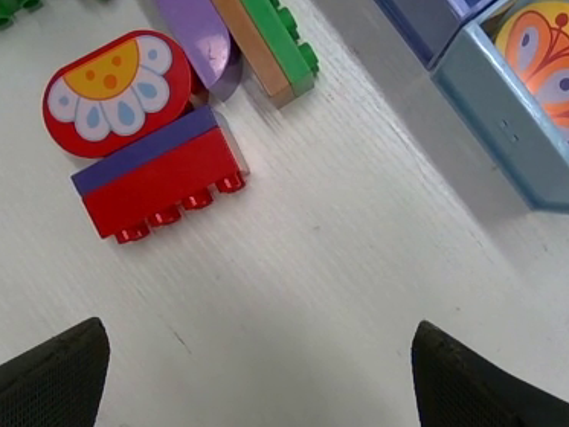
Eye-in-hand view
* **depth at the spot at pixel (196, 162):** 24 centimetres
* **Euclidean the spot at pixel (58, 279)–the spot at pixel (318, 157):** 13 centimetres
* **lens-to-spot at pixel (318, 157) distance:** 27 centimetres
